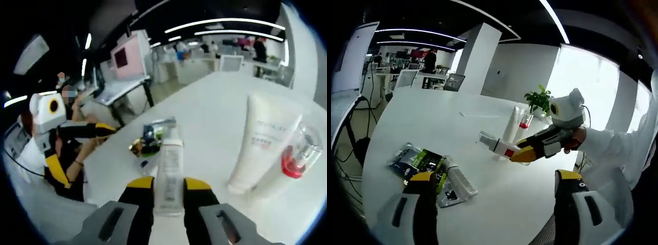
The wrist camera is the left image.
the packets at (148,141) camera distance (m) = 0.318
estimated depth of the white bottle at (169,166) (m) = 0.107
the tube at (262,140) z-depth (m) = 0.074
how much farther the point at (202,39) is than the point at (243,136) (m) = 2.700
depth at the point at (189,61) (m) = 2.143
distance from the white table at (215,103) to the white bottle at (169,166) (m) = 0.396
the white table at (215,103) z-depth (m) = 0.422
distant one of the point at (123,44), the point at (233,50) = point at (233,50)
